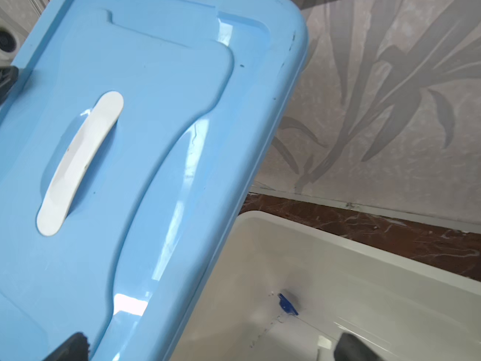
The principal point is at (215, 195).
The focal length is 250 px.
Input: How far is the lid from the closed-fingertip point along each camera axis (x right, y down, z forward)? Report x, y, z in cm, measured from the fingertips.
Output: [-1.5, -15.3, 9.0]
